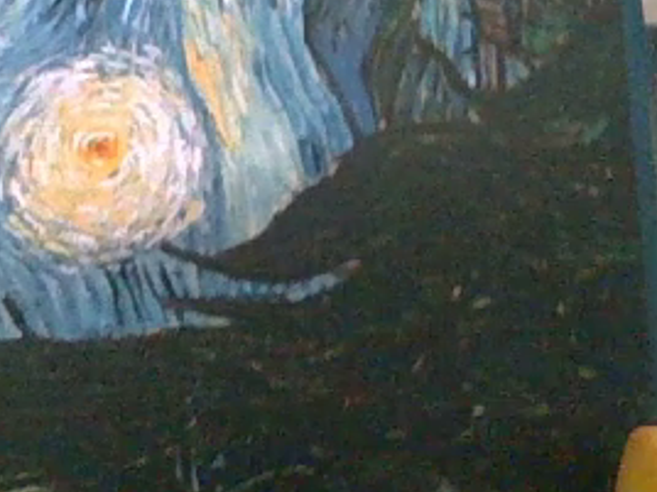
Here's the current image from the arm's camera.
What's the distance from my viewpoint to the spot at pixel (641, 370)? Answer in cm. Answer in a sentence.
It's roughly 10.2 centimeters from the lens.
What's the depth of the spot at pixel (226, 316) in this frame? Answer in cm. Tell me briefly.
9.8 centimeters from the camera.
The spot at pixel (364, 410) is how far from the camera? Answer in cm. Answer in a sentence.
Its depth is about 9.9 centimeters.
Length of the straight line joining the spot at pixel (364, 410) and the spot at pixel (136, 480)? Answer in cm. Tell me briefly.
2.3 centimeters or so.
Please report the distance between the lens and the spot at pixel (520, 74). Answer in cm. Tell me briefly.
Around 10.6 centimeters.
